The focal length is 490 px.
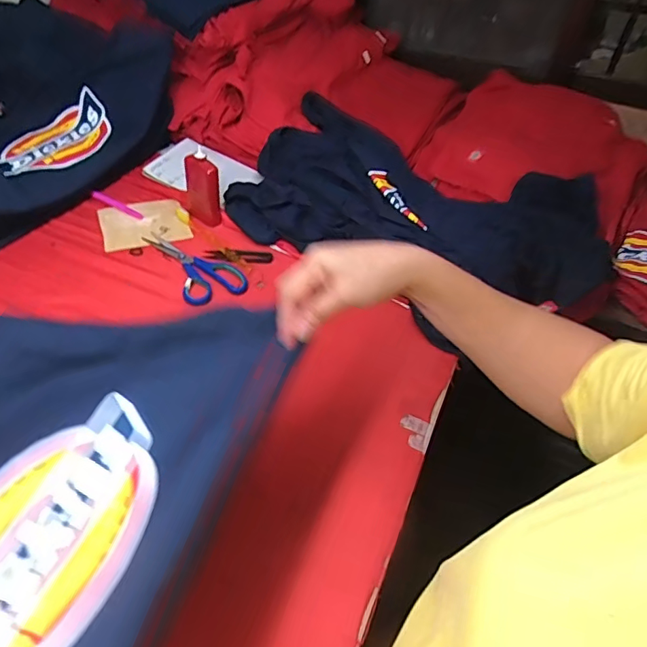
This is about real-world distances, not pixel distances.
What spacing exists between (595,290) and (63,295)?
78.1 centimetres

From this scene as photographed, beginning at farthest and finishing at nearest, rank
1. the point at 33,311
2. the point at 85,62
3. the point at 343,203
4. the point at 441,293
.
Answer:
the point at 85,62, the point at 343,203, the point at 33,311, the point at 441,293

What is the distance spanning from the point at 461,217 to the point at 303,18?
0.578m

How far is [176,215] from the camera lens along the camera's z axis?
0.769 m

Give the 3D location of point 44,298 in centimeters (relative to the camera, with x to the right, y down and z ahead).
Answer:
(-35.9, -3.3, 63.3)

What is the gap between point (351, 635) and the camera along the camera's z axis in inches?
16.55

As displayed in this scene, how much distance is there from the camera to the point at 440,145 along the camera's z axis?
894mm

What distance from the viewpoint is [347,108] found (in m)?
1.024

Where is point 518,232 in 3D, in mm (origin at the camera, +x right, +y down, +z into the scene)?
(283, -133, 713)

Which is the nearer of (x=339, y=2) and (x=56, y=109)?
(x=56, y=109)

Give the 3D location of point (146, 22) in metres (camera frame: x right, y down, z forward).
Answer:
(-0.284, -0.484, 0.789)

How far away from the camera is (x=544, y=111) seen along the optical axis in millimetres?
915

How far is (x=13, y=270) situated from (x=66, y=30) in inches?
18.10

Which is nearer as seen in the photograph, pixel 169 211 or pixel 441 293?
pixel 441 293

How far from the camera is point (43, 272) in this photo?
26.04 inches

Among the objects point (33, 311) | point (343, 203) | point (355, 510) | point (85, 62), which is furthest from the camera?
point (85, 62)

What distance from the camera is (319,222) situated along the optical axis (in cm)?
72.0

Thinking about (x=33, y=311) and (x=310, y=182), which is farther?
(x=310, y=182)

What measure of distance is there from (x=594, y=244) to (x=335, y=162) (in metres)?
0.416

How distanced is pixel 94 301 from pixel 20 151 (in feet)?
1.065

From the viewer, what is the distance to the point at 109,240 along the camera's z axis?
2.392 feet

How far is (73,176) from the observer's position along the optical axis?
757 mm

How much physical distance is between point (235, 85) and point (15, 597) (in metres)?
0.802
